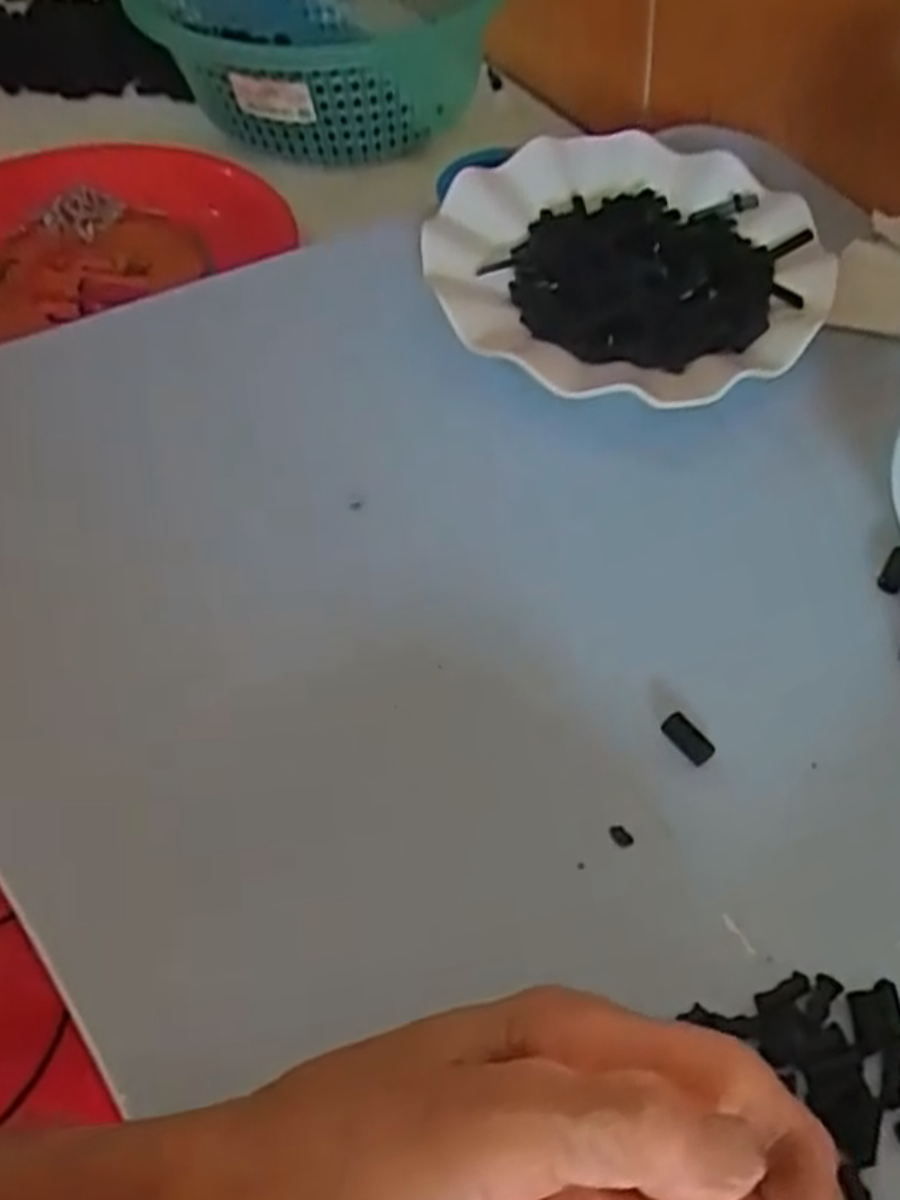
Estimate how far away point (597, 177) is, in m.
0.431
